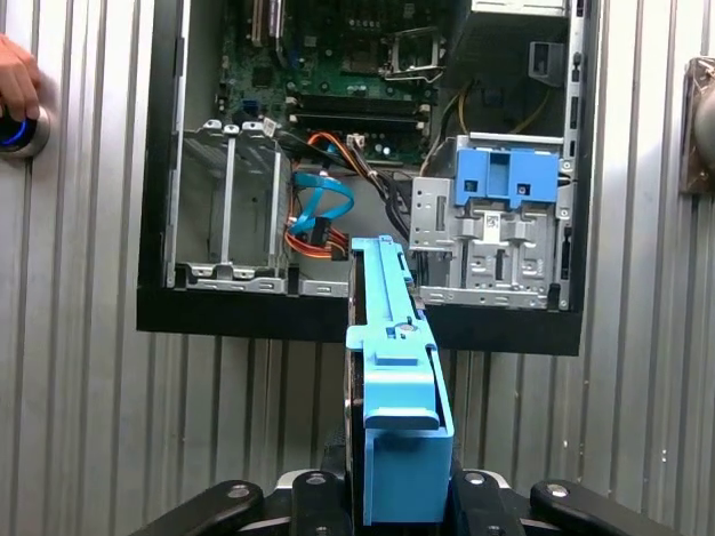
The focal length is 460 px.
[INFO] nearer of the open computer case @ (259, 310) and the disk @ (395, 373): The disk
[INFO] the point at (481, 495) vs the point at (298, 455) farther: The point at (298, 455)
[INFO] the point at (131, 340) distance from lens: 21.1 inches
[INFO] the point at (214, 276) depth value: 14.9 inches
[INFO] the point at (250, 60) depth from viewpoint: 20.5 inches
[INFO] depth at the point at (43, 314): 21.1 inches
